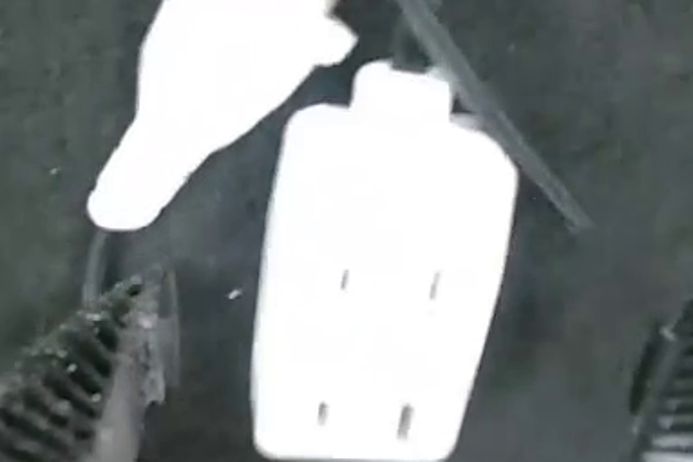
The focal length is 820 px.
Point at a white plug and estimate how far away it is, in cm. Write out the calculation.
Position in the image: (393, 202)
Edges: (356, 460), (410, 74)
Span in pixels = √((410 − 356)² + (460 − 74)²) = 390 px
True span ≈ 5.5 cm
Depth = focal length × true span ÷ span in pixels = 820 × 5.5 ÷ 390 = 11.6 cm
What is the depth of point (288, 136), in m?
0.11
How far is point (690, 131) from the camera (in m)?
0.13
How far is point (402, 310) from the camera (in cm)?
11.2
